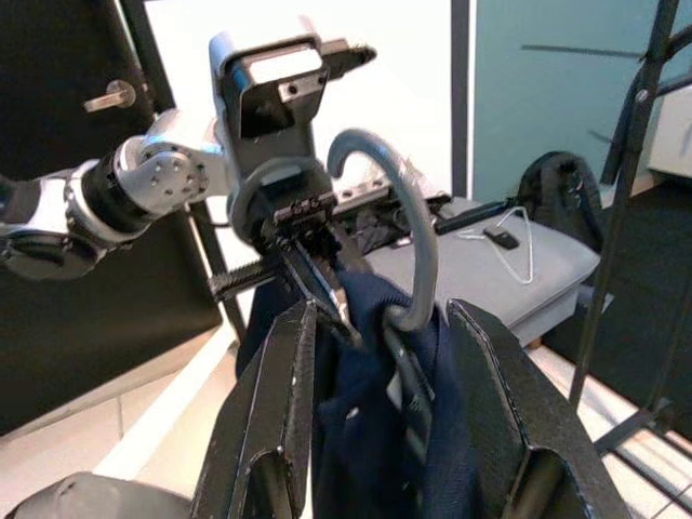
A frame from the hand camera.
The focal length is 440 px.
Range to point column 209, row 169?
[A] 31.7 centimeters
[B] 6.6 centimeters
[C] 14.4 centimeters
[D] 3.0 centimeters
A
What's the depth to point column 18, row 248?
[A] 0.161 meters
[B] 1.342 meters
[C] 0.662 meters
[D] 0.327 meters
D
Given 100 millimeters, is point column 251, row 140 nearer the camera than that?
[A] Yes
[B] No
B
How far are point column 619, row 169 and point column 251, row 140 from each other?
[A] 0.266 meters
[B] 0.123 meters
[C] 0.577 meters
C
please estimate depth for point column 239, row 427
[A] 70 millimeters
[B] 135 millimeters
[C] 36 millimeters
A
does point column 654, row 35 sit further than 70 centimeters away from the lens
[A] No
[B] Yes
A
